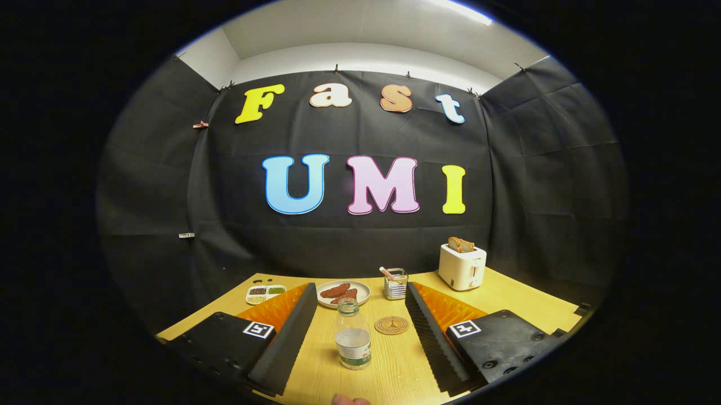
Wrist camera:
**How long would a straight line from the point at 321,199 to the smooth wooden table at 507,298 be? Use inches.**
Approx. 34.6 in

**How far do you reckon the point at 402,85 is from the round coaster at 391,325? Use inches.**
Approx. 53.7 in

**If I'm looking through this camera, how far away is the smooth wooden table at 507,298? Use inches.**
Approx. 16.6 in

**How far into the scene is the round coaster at 391,325, counting from the camera? Use inches.**
Approx. 15.8 in

